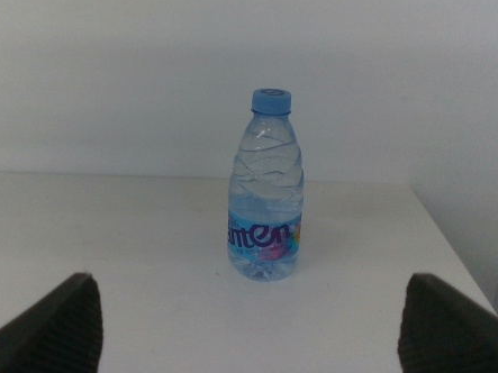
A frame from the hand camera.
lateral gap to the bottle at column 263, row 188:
right by 0.9 inches
